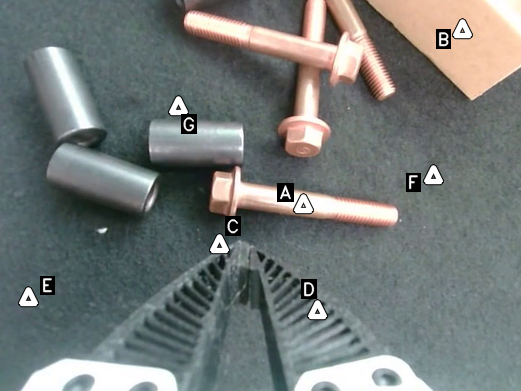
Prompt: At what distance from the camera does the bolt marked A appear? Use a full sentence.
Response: Seen from the camera, the bolt marked A lies at a depth of 154 mm.

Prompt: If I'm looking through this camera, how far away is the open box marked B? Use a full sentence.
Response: Seen from the camera, the open box marked B lies at a depth of 164 mm.

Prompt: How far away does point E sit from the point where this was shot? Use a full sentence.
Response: From where the picture was taken, point E is about 139 mm away.

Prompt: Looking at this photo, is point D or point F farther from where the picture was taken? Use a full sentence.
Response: Of point D and point F, the one sitting further away is point F.

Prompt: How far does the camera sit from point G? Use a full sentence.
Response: The estimated depth of point G from the camera is 165 mm.

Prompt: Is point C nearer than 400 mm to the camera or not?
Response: Yes.

